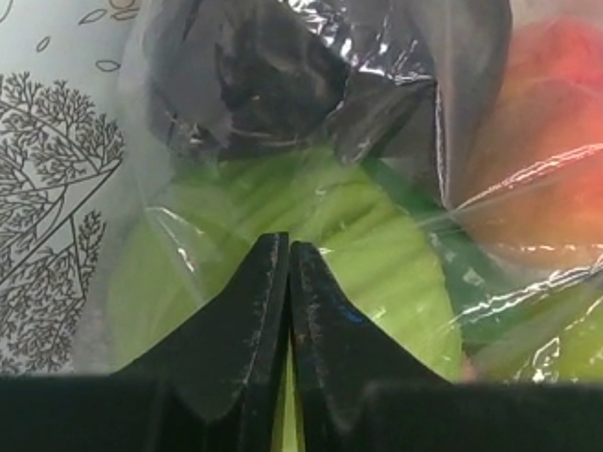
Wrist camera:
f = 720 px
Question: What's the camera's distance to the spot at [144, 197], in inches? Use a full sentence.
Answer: The spot at [144, 197] lies at roughly 8.3 inches from the camera.

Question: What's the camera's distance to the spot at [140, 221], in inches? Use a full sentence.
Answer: The spot at [140, 221] lies at roughly 8.5 inches from the camera.

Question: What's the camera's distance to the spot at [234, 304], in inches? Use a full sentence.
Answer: The spot at [234, 304] lies at roughly 4.1 inches from the camera.

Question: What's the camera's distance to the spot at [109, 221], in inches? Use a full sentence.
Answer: The spot at [109, 221] lies at roughly 8.5 inches from the camera.

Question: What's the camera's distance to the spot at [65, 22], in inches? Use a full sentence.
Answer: The spot at [65, 22] lies at roughly 7.3 inches from the camera.

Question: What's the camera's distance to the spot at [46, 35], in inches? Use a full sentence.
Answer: The spot at [46, 35] lies at roughly 7.2 inches from the camera.

